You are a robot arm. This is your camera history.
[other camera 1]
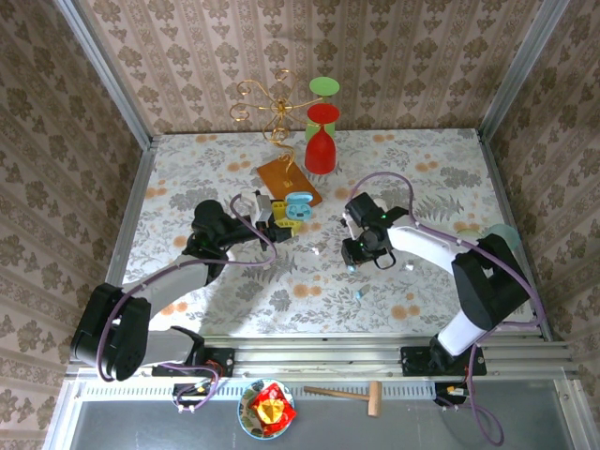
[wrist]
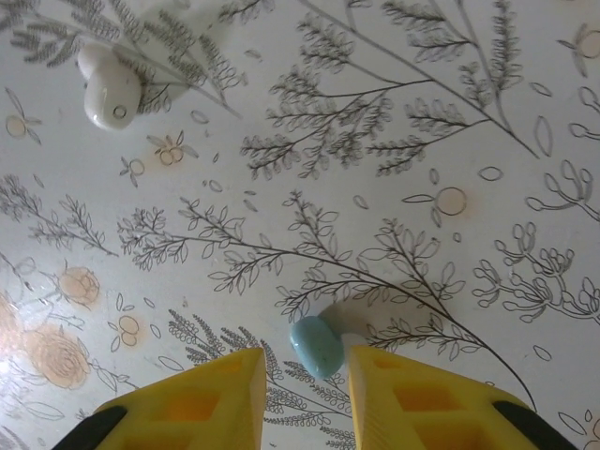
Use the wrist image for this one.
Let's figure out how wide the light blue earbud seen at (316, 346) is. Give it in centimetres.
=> around 1.5 centimetres
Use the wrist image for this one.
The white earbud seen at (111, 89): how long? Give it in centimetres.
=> around 2.9 centimetres
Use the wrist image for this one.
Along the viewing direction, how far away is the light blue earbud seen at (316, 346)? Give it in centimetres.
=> around 12.1 centimetres
